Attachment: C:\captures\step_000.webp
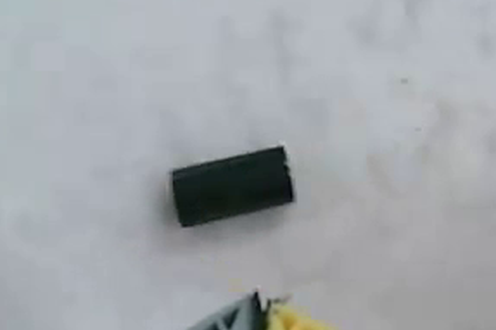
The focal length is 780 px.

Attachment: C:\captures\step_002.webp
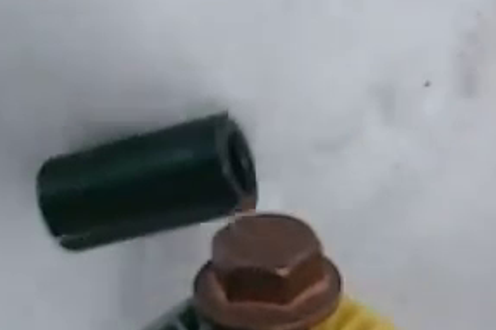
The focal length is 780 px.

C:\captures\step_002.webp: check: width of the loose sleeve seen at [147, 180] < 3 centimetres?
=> yep
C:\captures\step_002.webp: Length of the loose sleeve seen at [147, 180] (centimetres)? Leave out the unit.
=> 3.9
